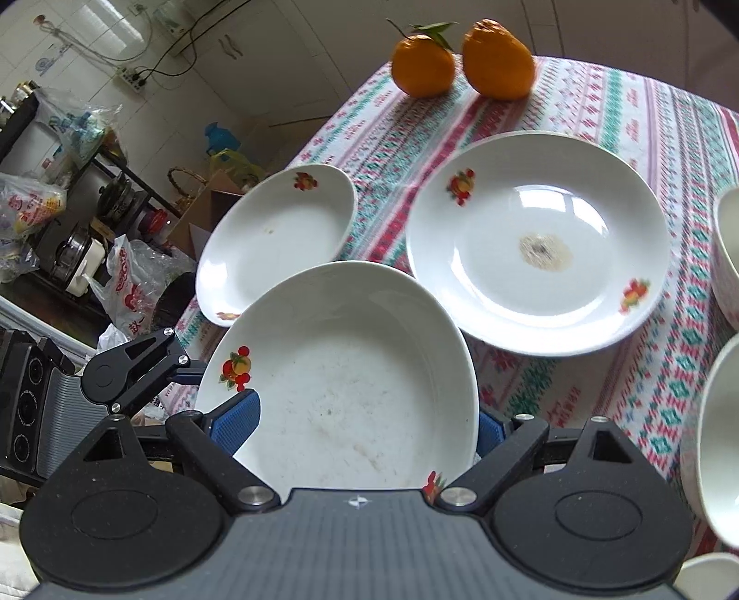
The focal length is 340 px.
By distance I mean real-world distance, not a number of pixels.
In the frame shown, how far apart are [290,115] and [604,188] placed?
65.03 inches

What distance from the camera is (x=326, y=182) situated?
0.315m

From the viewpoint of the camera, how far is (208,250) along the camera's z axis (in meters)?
0.338

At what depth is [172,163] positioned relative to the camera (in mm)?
1461

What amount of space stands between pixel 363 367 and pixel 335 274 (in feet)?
0.157

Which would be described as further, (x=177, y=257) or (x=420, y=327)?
(x=177, y=257)

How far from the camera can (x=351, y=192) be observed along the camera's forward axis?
278mm

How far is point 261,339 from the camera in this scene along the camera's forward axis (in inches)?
7.52

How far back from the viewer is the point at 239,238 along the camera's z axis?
1.160ft

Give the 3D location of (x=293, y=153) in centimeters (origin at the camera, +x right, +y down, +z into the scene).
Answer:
(-32.4, -82.1, 156.9)

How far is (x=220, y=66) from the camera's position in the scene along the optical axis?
1260 mm

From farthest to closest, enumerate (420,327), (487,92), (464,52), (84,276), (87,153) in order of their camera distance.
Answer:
(84,276), (87,153), (487,92), (464,52), (420,327)

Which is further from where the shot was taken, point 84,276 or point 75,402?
point 84,276

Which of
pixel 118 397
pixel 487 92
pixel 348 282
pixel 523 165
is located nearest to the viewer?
pixel 348 282

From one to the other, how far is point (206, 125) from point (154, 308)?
1135 millimetres

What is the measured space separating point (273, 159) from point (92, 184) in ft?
3.134

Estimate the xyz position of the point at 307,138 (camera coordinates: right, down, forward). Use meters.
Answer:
(-0.252, -0.903, 1.564)

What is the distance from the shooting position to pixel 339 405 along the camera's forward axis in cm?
16.5

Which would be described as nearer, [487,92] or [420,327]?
[420,327]

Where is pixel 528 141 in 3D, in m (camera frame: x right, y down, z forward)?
(0.134, -0.138, 0.221)

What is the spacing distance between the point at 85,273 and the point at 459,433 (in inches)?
55.99

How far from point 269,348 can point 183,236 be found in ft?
3.395

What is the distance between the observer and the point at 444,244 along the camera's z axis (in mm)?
238
